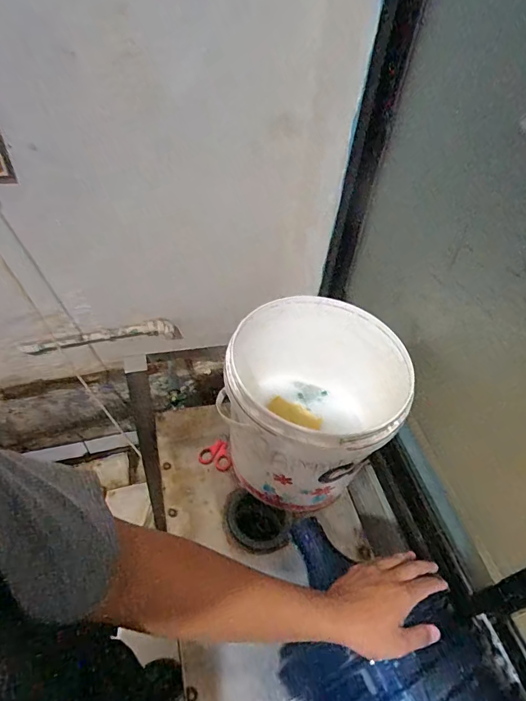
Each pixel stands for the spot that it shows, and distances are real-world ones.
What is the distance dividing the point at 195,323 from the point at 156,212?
445 mm

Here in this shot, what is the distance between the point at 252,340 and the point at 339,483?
0.321 m

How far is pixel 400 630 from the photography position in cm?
46.4

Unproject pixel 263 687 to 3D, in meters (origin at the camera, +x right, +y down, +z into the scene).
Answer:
(0.000, 0.509, 0.637)

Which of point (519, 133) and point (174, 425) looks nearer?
point (519, 133)

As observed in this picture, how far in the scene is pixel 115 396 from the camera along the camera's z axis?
135.2cm

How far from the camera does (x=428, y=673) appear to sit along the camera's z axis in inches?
18.15

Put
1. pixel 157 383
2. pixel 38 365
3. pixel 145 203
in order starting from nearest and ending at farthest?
pixel 145 203
pixel 38 365
pixel 157 383

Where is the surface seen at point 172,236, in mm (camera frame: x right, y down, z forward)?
(-250, -315, 1168)

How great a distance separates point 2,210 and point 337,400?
80.5 cm

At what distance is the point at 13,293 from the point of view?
3.366 feet

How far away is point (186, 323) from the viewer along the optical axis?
142.8 centimetres

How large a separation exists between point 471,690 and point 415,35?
2.917 ft

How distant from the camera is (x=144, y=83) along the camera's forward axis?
60.6 centimetres

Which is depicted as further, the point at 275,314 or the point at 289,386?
the point at 289,386

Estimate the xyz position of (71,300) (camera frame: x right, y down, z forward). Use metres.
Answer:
(-0.498, -0.129, 1.097)

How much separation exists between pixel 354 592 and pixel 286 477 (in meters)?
0.246

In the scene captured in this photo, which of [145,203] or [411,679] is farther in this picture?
[145,203]

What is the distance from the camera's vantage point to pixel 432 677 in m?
0.458

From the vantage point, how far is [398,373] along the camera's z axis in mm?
789

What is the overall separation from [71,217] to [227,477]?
2.289 feet

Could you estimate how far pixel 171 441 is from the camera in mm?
880

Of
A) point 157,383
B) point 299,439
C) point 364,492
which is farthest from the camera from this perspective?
point 157,383
